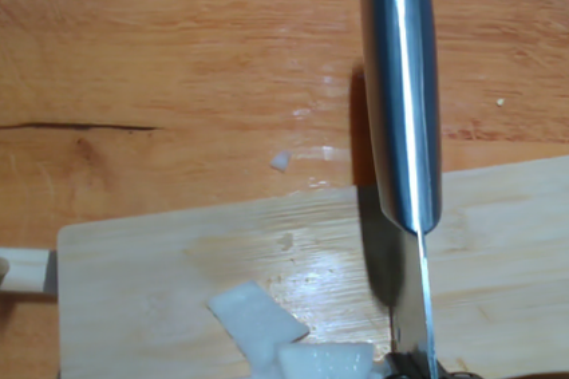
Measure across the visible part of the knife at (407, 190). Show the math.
Physical span ≈ 1.8 cm
Edges: (380, 192), (440, 189)
Span in the image = √((440 − 380)² + (192 − 189)²) = 60 px
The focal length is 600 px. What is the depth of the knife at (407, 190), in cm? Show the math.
Depth = focal length × physical span ÷ span in the image = 600 × 1.8 ÷ 60 = 18.0 cm
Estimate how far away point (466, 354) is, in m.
0.250
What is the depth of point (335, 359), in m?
0.237
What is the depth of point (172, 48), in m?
0.311
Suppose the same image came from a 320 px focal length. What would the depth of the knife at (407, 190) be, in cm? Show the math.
Depth = focal length × physical span ÷ span in the image = 320 × 1.8 ÷ 60 = 9.6 cm
